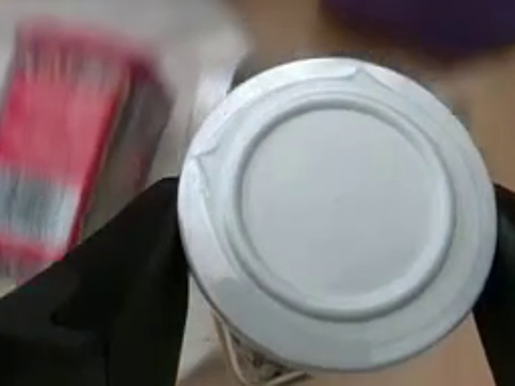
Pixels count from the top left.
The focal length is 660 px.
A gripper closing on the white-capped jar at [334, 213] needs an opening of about 4.3 cm.
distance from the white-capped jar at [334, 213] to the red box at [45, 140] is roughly 13.0 cm
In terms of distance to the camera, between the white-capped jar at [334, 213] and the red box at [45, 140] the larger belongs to the red box.
